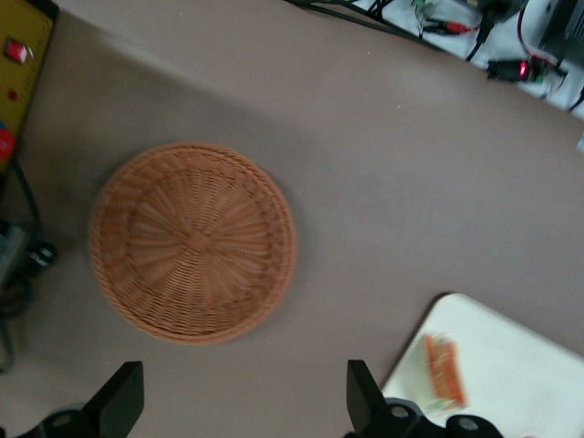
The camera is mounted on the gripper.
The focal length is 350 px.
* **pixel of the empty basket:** (193, 242)
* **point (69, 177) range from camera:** 21.0 inches
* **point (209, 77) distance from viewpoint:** 20.8 inches
